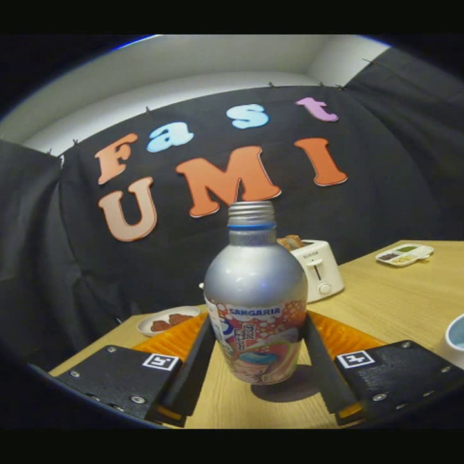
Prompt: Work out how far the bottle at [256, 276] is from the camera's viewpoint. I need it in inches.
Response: That's 4.1 in.

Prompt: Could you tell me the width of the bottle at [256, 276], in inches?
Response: I'd put it at 2.3 in.

